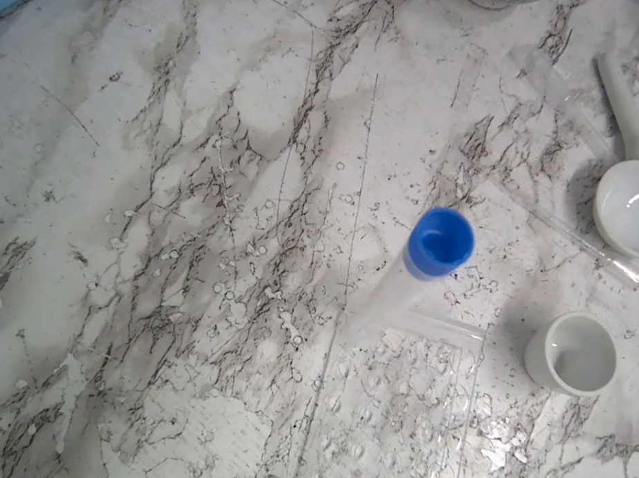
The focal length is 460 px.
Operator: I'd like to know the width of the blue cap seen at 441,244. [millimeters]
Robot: 16 mm.
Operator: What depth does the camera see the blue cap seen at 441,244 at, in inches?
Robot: 4.8 in.
